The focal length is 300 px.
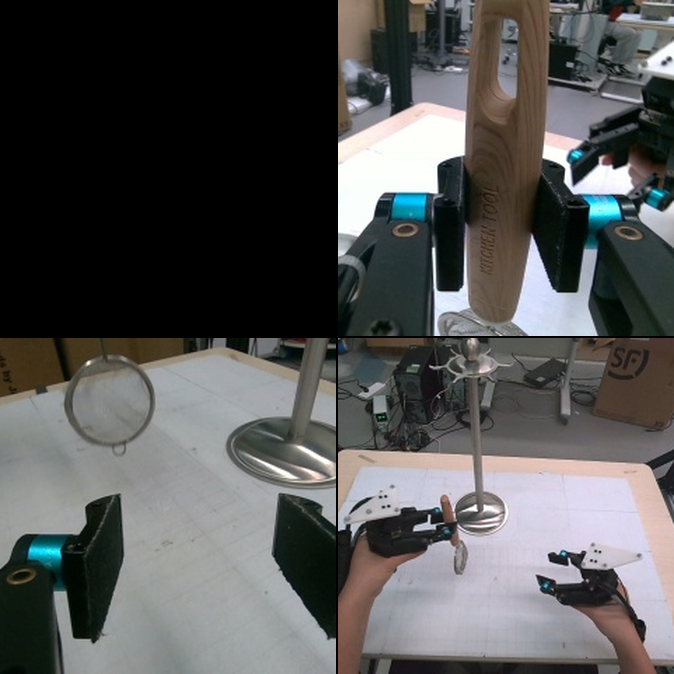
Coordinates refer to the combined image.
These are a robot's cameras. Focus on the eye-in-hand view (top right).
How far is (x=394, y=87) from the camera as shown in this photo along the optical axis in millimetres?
1372

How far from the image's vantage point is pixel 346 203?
384 mm

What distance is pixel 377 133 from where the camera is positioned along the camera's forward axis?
0.58 m

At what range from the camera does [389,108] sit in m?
2.28

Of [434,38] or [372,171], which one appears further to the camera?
[434,38]

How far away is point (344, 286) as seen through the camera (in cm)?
5.7

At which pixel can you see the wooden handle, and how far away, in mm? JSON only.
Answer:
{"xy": [502, 161], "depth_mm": 88}

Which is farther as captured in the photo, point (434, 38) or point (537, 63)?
point (434, 38)

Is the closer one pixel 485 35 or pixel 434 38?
pixel 485 35

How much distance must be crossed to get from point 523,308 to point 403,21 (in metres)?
1.28

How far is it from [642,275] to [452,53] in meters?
3.93

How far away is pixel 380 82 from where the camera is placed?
2242 mm

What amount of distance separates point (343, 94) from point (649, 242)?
2.04 metres

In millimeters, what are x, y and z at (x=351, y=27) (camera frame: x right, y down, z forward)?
(-1484, -1355, 2744)

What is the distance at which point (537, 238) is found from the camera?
9.9 cm

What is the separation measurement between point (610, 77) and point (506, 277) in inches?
152.20

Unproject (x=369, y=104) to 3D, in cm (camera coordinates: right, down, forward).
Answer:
(-105.9, -49.5, 224.2)

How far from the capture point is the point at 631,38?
3484 millimetres
